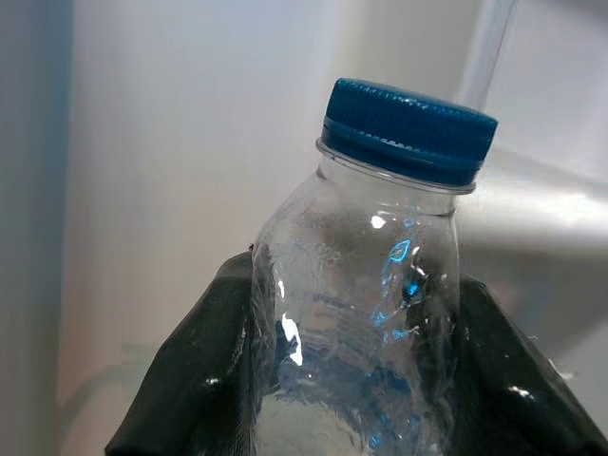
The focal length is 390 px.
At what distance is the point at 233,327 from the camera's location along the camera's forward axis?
0.067 m

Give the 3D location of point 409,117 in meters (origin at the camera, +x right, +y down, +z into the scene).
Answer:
(0.017, -0.018, 0.063)

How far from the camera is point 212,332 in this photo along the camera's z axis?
0.214 feet

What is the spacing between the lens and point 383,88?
0.065 metres

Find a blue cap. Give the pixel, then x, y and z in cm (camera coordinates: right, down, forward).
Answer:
[408, 127], at (1.7, -1.6, 6.3)

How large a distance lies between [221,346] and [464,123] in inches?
2.11

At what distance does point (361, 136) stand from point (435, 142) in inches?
0.49

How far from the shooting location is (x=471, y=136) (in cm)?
6.3

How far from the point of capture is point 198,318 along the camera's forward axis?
0.224 feet

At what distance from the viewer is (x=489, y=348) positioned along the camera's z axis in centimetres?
6.4

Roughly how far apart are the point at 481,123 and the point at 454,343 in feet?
0.129

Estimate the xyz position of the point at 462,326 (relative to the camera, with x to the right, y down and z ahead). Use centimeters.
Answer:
(2.8, 1.8, 6.9)

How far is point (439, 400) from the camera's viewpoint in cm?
7.1

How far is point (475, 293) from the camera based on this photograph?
0.241ft
